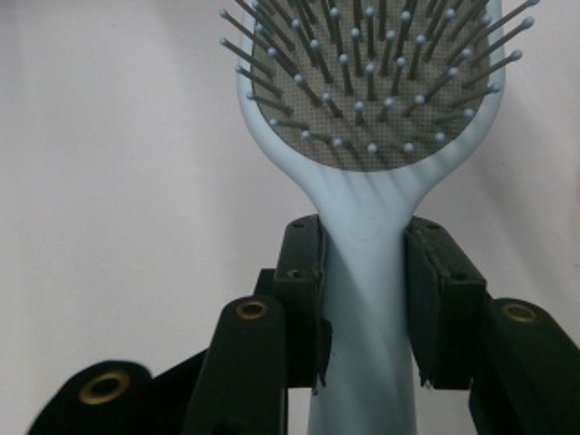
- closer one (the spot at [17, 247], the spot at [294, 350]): the spot at [294, 350]
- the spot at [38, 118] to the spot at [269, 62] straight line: 17.8 cm
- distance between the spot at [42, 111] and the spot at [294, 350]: 20.9 cm
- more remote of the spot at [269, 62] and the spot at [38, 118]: the spot at [38, 118]
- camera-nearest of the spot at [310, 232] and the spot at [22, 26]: the spot at [310, 232]
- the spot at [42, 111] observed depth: 21.4 cm
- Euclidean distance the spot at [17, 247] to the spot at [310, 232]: 16.9 cm
